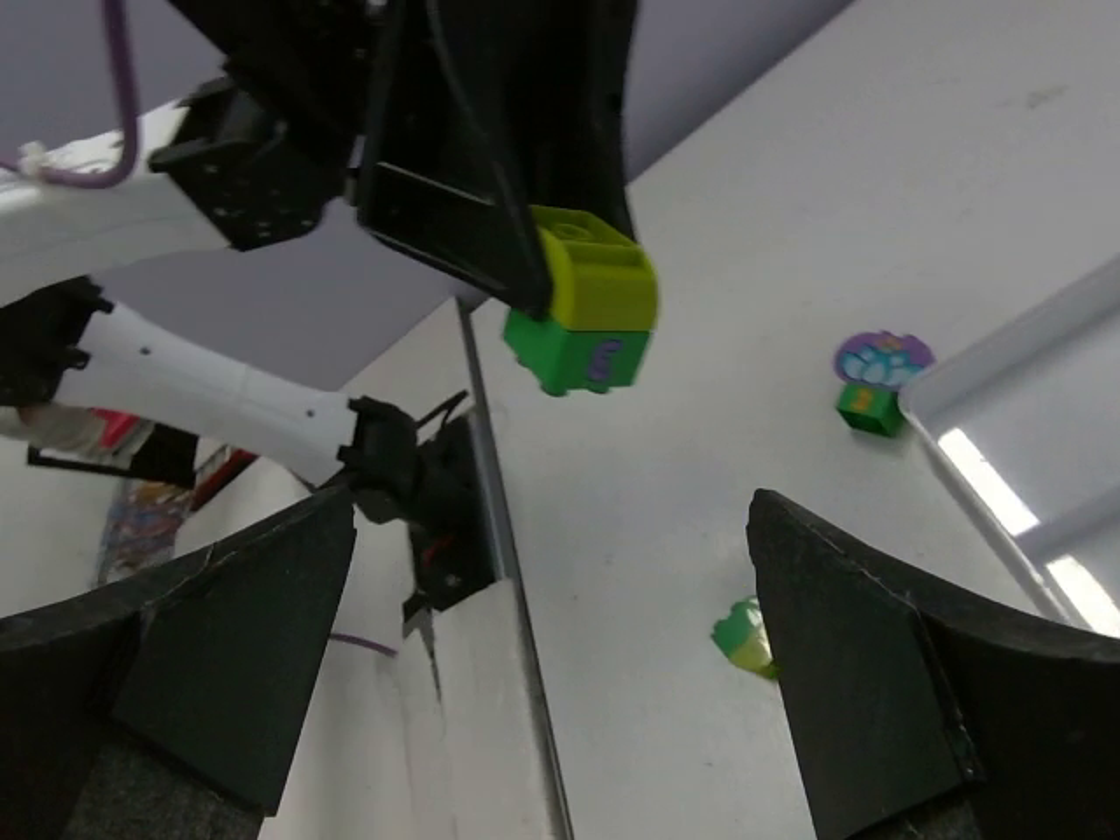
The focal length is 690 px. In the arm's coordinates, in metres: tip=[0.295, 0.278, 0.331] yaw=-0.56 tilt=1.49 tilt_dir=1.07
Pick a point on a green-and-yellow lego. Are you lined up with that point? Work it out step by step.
Green-and-yellow lego: pixel (592, 336)
Spot straight below the gripper: (920, 725)
Error right in the picture ≈ -0.001 m
Error up in the picture ≈ 0.060 m
Picture right, in the arm's axes = (cos(yaw), sin(yaw)) = (cos(-0.56), sin(-0.56)) = (0.847, -0.531)
Picture up, in the arm's axes = (-sin(yaw), cos(yaw)) = (0.531, 0.847)
Move = error right × picture right + error up × picture up = -0.001 × (0.847, -0.531) + 0.060 × (0.531, 0.847) = (0.031, 0.051) m
Target = tip + move = (0.295, 0.278) + (0.031, 0.051) = (0.326, 0.329) m
Length of the move = √(0.031² + 0.051²) = 0.060 m
Lined up (within 0.02 m)? 0.060 ≥ 0.02, so no
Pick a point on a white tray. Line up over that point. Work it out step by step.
White tray: pixel (1017, 419)
Spot straight below the gripper: (920, 725)
Error right in the picture ≈ 0.096 m
Error up in the picture ≈ 0.156 m
Picture right, in the arm's axes = (cos(yaw), sin(yaw)) = (cos(-0.56), sin(-0.56)) = (0.847, -0.531)
Picture up, in the arm's axes = (-sin(yaw), cos(yaw)) = (0.531, 0.847)
Move = error right × picture right + error up × picture up = 0.096 × (0.847, -0.531) + 0.156 × (0.531, 0.847) = (0.164, 0.081) m
Target = tip + move = (0.295, 0.278) + (0.164, 0.081) = (0.459, 0.359) m
Length of the move = √(0.164² + 0.081²) = 0.183 m
Lined up to begin with (within 0.02 m)? 0.183 ≥ 0.02, so no
